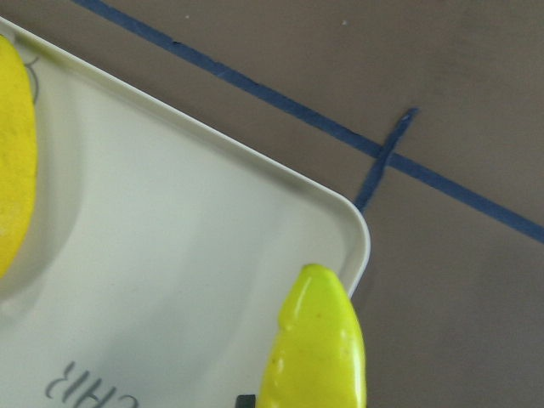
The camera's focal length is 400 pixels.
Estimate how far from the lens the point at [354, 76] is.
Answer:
about 271 mm
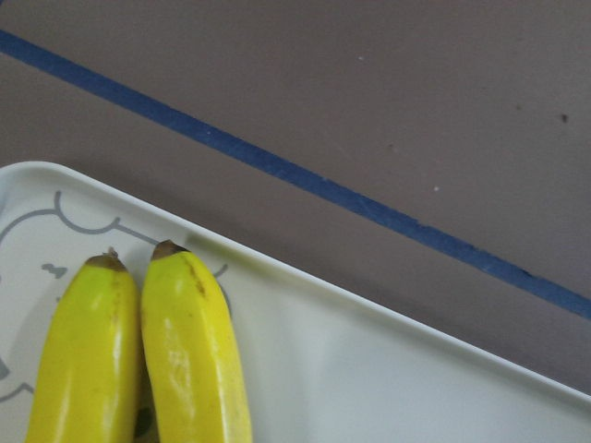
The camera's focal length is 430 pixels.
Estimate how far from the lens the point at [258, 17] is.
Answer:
about 213 mm
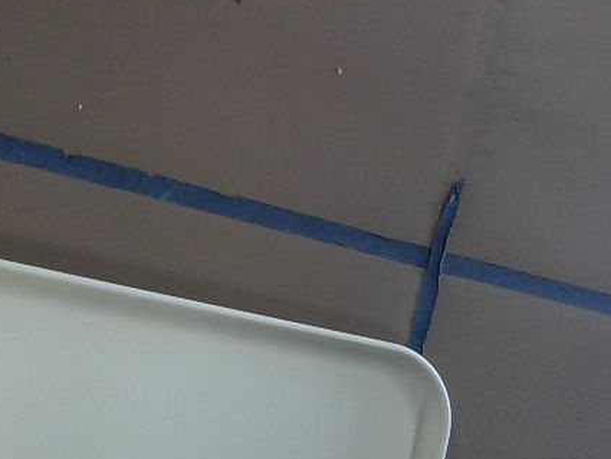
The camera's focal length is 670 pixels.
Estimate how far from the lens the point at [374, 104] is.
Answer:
about 302 mm
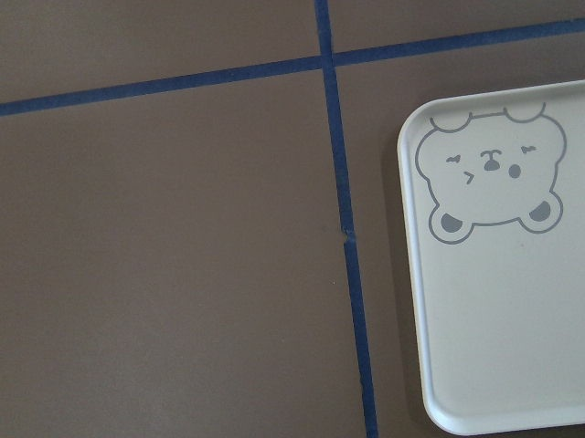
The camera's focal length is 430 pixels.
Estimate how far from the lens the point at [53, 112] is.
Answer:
about 337 mm
